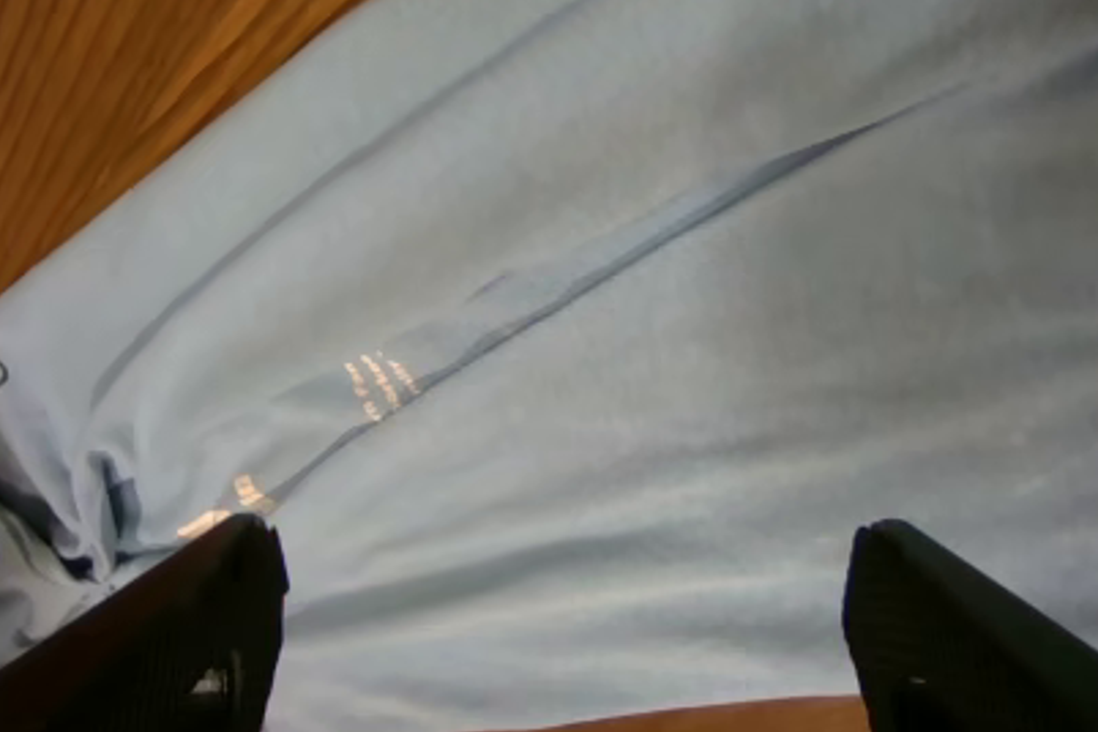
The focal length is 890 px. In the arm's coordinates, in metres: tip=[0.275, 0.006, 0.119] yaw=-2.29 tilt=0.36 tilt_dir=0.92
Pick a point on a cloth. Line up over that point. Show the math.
Cloth: pixel (848, 192)
Spot straight below the gripper: (764, 165)
Offset right in the image: about 0.020 m
Offset up in the image: about -0.004 m
Image right, in the arm's axes = (cos(yaw), sin(yaw)) = (cos(-2.29), sin(-2.29)) = (-0.659, -0.752)
Image up, in the arm's axes = (-sin(yaw), cos(yaw)) = (0.752, -0.659)
Move = offset right * image right + offset up * image up = 0.020 * (-0.659, -0.752) + (-0.004) * (0.752, -0.659) = (-0.016, -0.012) m
Goal = tip + move = (0.275, 0.006) + (-0.016, -0.012) = (0.259, -0.006) m
Distance to move = sqrt((-0.016)^2 + (-0.012)^2) = 0.02000 m
Lined up to begin with (within 0.02 m)? 0.02000 >= 0.02, so no
